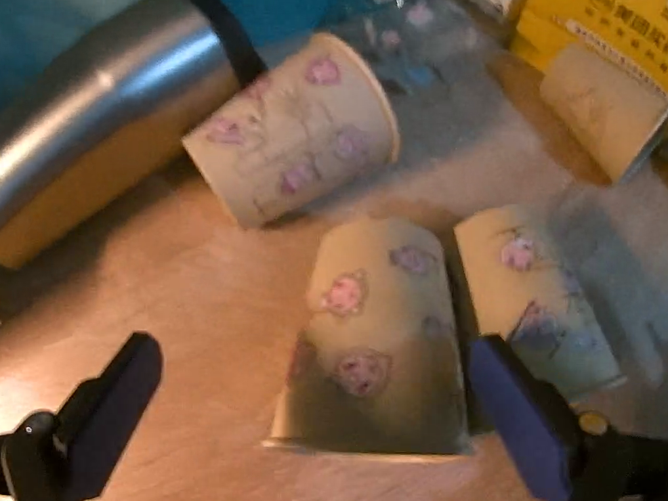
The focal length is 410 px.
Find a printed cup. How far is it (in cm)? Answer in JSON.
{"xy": [314, 123], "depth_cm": 15.8}
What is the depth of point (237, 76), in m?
0.173
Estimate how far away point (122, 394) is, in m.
0.086
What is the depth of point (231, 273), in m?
0.188
